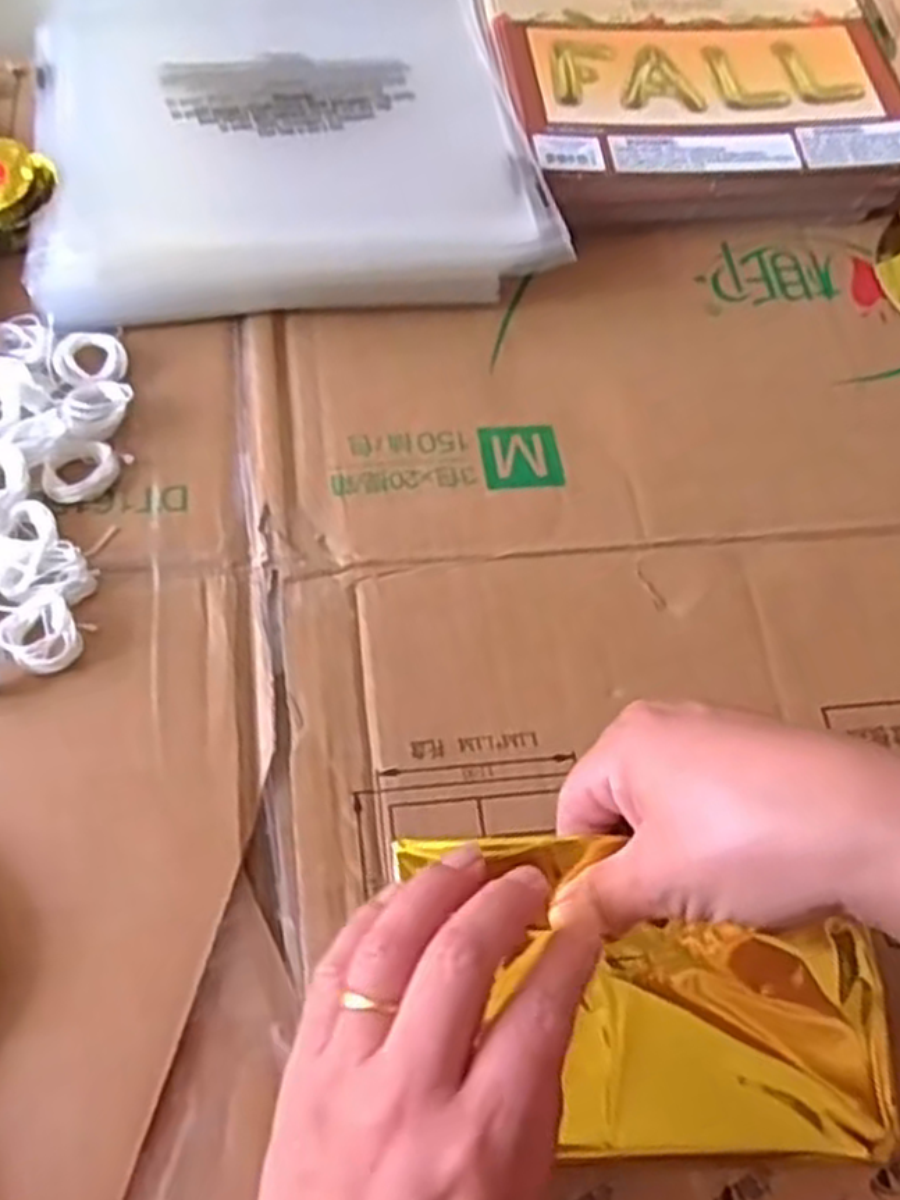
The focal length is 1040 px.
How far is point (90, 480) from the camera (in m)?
0.409
